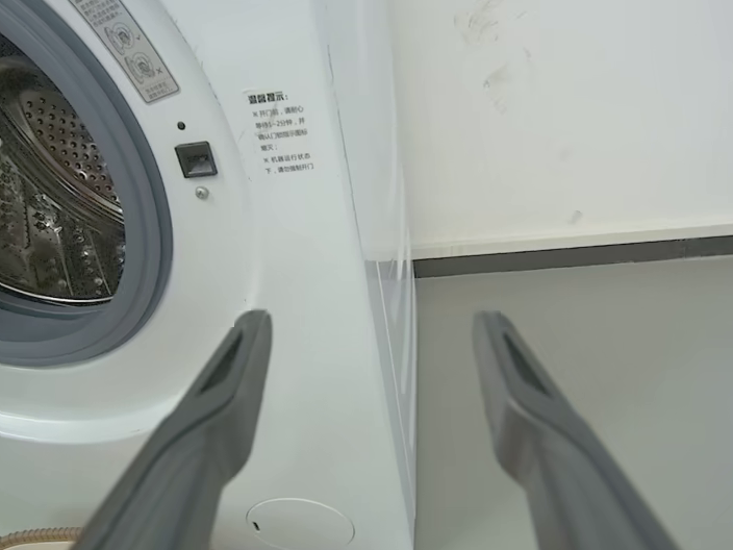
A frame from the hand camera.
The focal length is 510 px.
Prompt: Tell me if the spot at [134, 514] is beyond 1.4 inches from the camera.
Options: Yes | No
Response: Yes

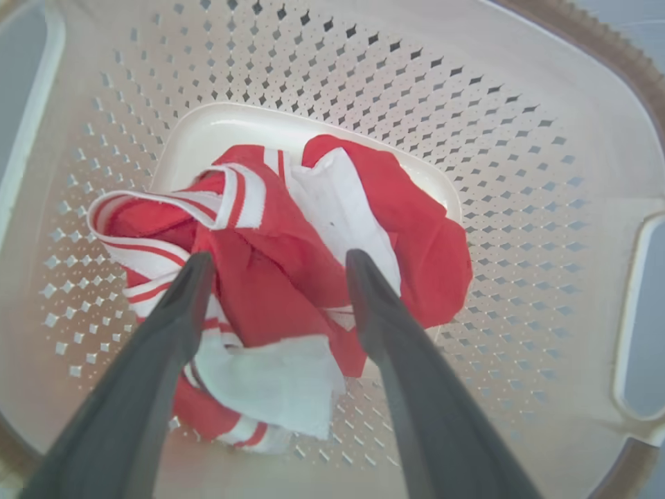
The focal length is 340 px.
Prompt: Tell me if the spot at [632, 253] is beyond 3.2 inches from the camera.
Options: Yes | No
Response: Yes

